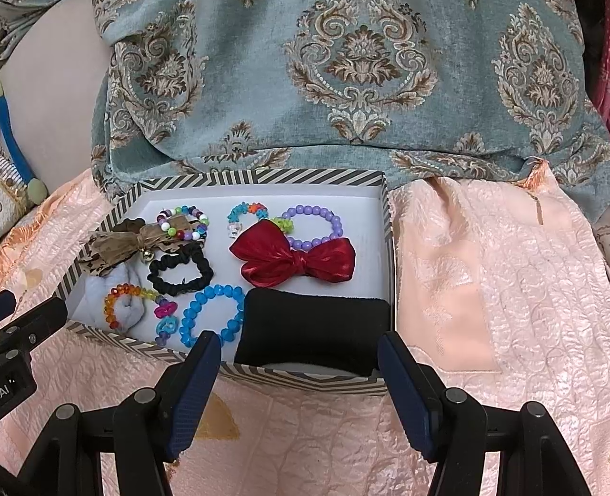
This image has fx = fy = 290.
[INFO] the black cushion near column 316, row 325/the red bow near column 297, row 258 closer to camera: black cushion
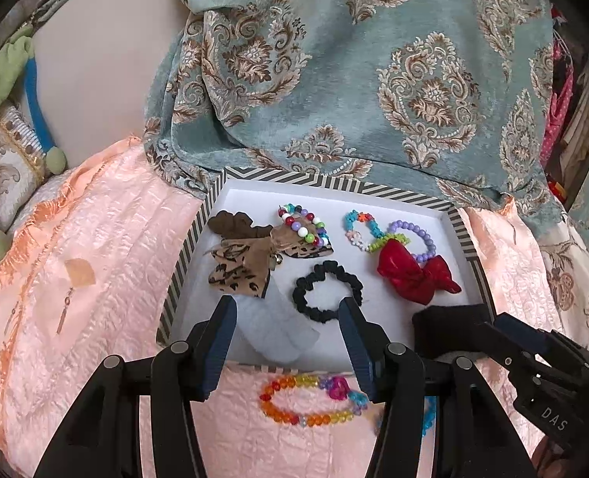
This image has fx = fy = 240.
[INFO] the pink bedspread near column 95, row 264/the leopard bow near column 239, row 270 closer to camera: leopard bow
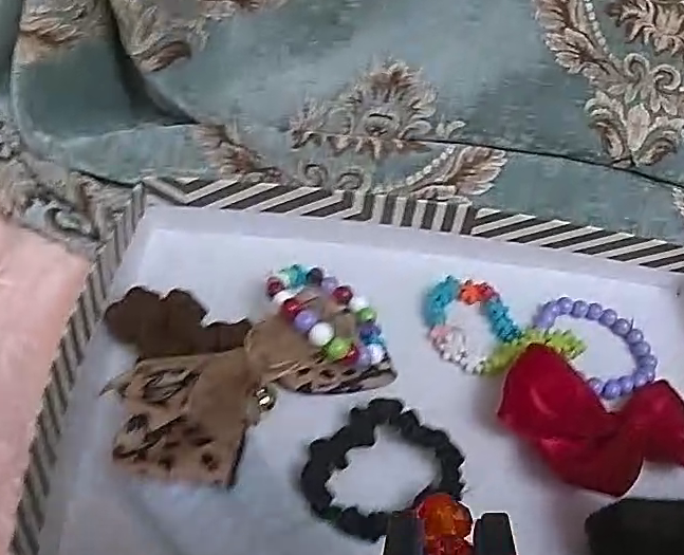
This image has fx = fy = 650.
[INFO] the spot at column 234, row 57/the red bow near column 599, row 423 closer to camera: red bow near column 599, row 423
